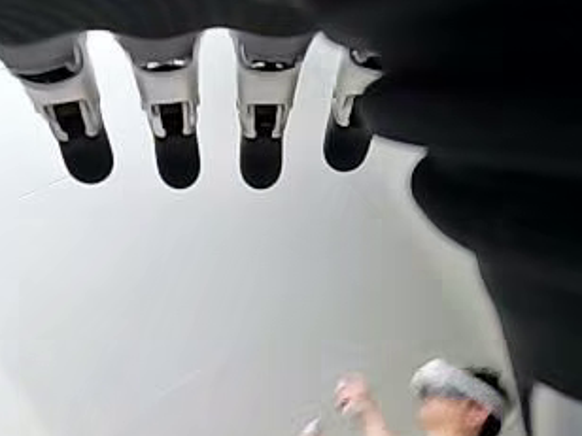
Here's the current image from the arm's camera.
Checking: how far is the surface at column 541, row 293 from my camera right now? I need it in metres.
Approximately 0.065 metres.
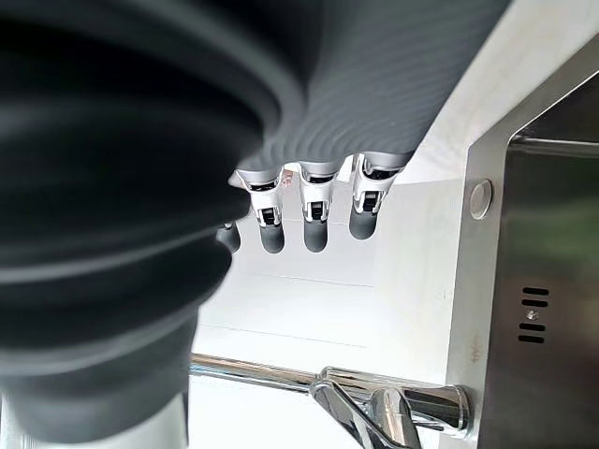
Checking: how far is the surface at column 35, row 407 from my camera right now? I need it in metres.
Approximately 0.063 metres.
